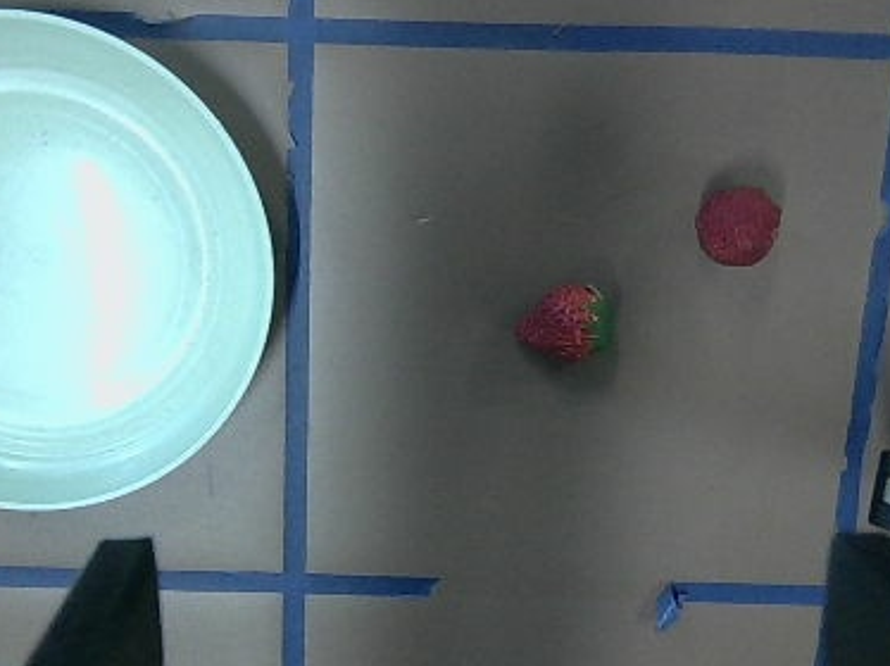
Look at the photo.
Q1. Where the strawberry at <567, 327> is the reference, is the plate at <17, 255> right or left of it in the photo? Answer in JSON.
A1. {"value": "left"}

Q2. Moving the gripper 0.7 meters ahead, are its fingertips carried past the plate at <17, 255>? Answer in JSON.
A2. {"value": true}

